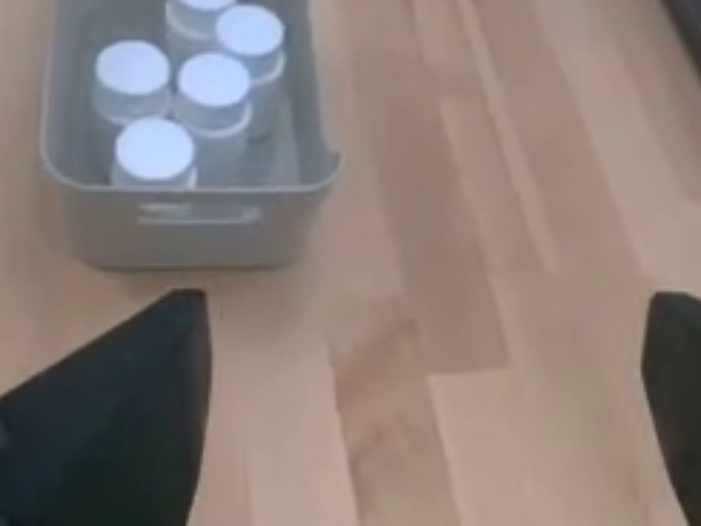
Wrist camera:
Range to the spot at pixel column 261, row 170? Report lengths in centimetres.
51.0
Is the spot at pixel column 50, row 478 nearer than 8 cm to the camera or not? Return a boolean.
True
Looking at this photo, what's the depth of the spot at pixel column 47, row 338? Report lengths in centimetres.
44.6
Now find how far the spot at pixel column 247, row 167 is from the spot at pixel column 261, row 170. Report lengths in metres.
0.009
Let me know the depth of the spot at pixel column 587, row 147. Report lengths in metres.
0.574
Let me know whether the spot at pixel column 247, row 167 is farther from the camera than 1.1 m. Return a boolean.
False
